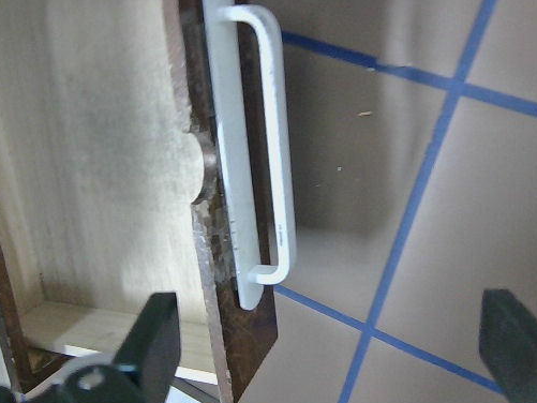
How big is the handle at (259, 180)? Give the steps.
True size ≈ 16.1 cm
Edges: (240, 6), (271, 283)
Size in the image = √((271 - 240)² + (283 - 6)²) = 279 px
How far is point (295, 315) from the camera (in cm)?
50.2
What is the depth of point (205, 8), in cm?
25.6
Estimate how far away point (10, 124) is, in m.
0.40
